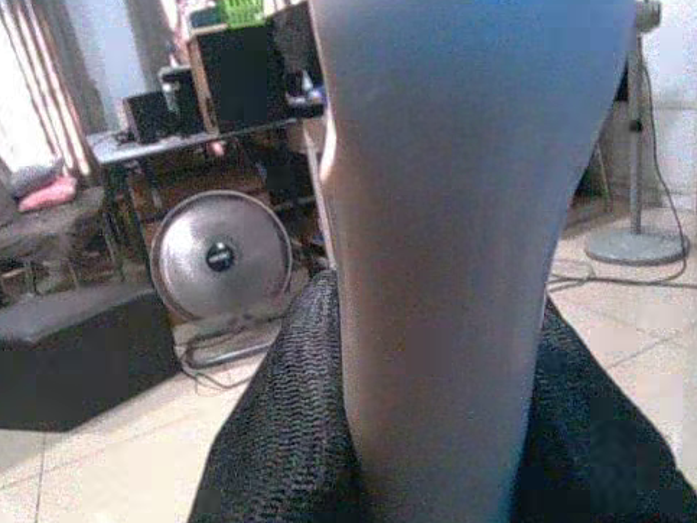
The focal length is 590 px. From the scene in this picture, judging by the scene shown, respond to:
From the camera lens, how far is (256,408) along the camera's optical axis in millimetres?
67

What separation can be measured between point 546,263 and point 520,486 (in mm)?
27

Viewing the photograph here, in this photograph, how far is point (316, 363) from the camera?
65 mm

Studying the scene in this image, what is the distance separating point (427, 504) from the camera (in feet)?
0.201

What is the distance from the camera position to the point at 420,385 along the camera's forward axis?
5.5 cm

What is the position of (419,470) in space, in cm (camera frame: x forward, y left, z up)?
(5.9, -0.7, -2.1)

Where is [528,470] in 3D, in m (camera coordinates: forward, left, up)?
(0.067, -0.021, -0.024)

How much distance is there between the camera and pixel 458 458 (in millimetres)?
59

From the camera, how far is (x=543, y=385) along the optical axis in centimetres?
6.8

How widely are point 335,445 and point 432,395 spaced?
1.1 centimetres

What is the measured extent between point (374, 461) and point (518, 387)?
0.016 m

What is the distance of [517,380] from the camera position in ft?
0.183

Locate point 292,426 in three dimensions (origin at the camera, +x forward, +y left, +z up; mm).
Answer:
(60, 6, -17)

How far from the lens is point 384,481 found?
6.0 cm

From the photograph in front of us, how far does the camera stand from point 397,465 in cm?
5.9
